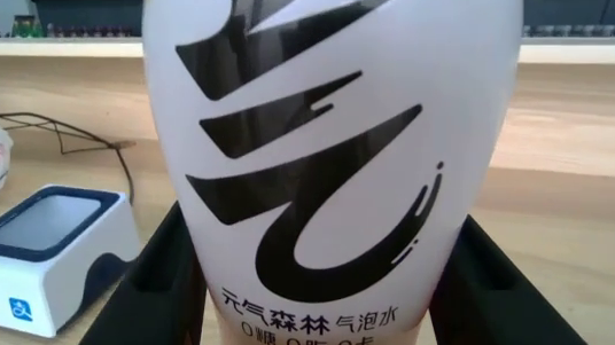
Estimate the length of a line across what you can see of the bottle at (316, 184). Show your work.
Actual size ≈ 6.1 cm
Endpoints: (173, 184), (480, 184)
Size in the image = 480 - 173 = 307 px
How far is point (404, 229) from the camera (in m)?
0.068
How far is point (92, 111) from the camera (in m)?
0.685
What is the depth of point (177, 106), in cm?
6.4
